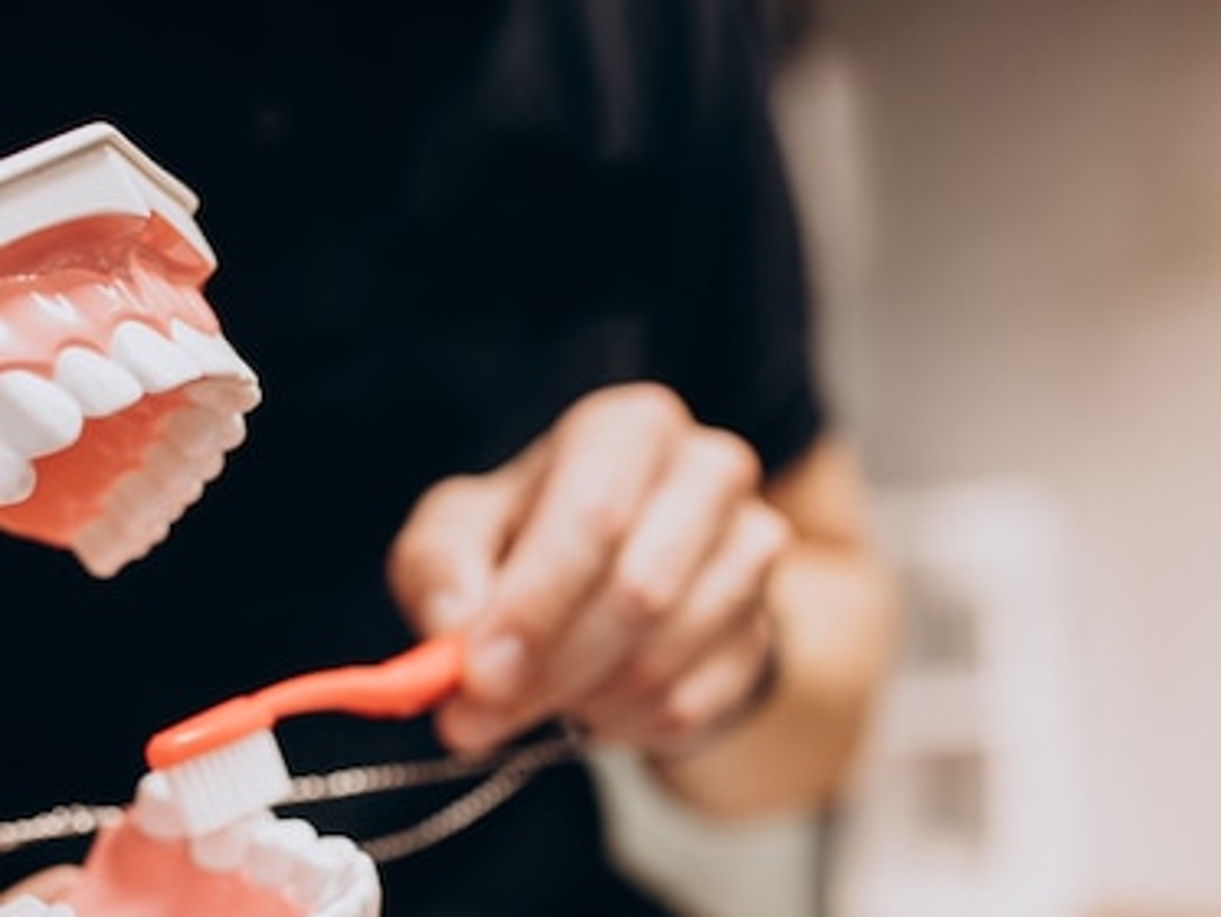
- The toothbrush at 250,751 is how far from the camera?
A. 247 millimeters
B. 507 millimeters
C. 1042 millimeters
D. 120 millimeters
- B
- How far away does pixel 522,1 sit from the point where this was shot?
A. 676 millimeters
B. 447 millimeters
- A
- how far is it pixel 662,57 to the toothbrush at 250,751
A. 438 millimeters
B. 163 millimeters
C. 267 millimeters
D. 717 millimeters
- C
- Tell me how far into the scene pixel 155,476 sits, measured from the camera.
A. 492 millimeters
B. 234 millimeters
C. 53 millimeters
D. 112 millimeters
- A
- distance from camera to pixel 662,57?
A. 2475 millimeters
B. 360 millimeters
C. 685 millimeters
D. 1302 millimeters
- C
- Is pixel 666,201 less than 1000 millimeters out from the lens?
A. No
B. Yes
- B
